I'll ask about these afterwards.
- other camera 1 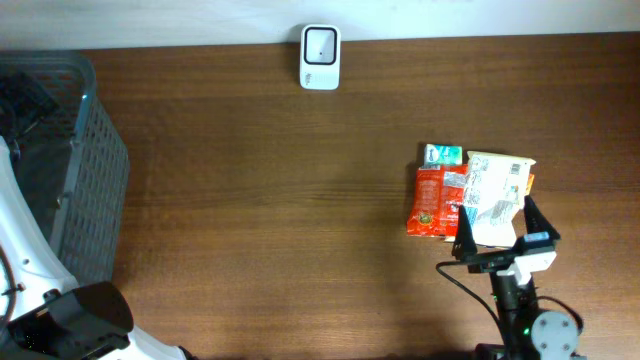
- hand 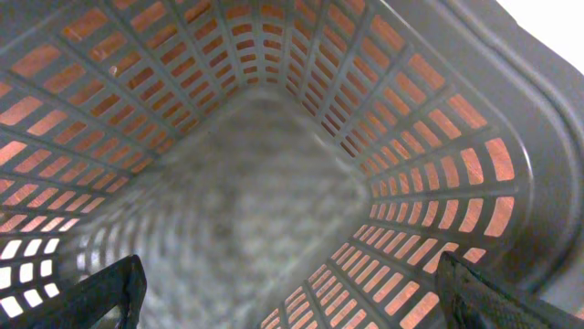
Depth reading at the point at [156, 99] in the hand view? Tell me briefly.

Close to 29.1 cm.

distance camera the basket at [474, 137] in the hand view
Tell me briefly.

Depth: 18.4 cm.

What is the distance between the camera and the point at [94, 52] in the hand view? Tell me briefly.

Looks like 20.6 cm.

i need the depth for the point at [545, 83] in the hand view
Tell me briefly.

Roughly 13.6 cm.

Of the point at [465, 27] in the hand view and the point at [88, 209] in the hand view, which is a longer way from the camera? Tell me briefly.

the point at [88, 209] in the hand view

